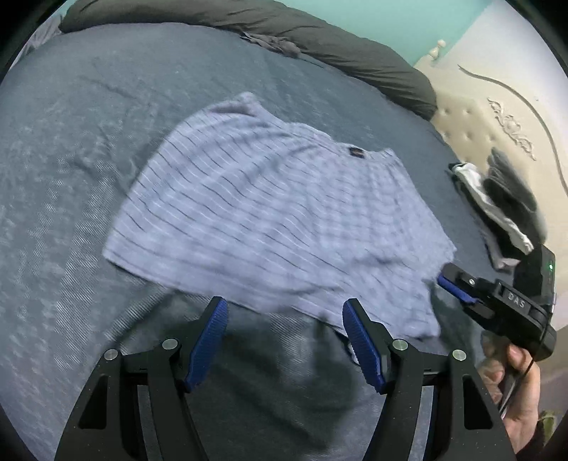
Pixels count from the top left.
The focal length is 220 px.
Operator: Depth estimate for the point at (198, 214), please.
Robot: 144 millimeters
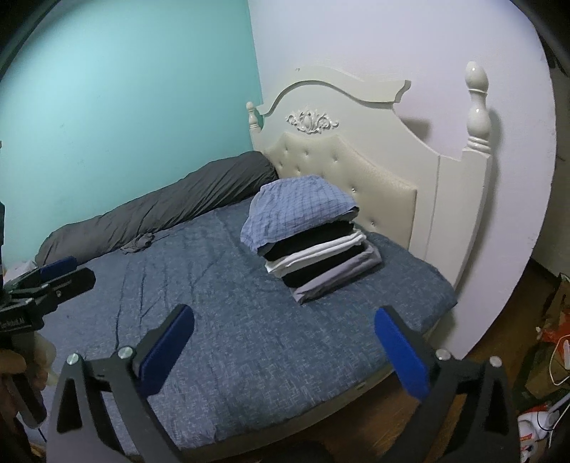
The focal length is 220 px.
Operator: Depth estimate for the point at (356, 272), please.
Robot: 559 millimeters
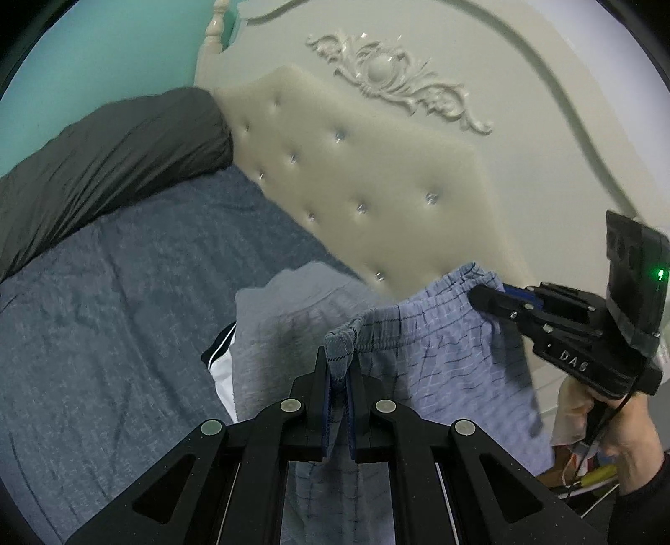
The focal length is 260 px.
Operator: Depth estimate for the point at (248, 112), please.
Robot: 509 millimeters
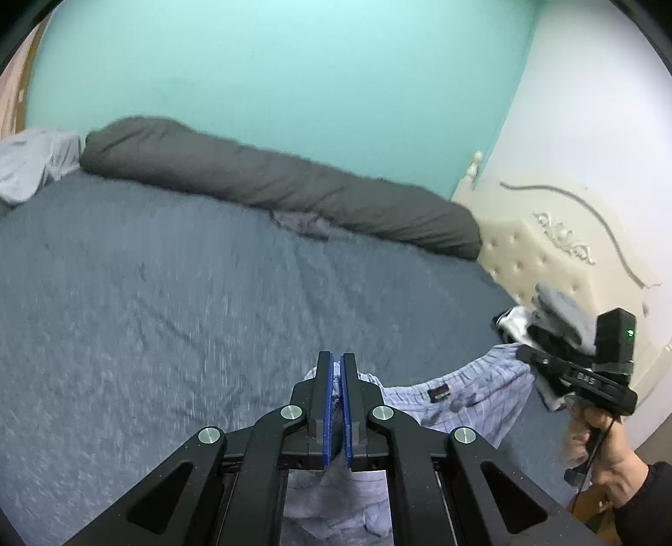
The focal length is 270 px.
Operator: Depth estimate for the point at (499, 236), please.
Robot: 1100 millimeters
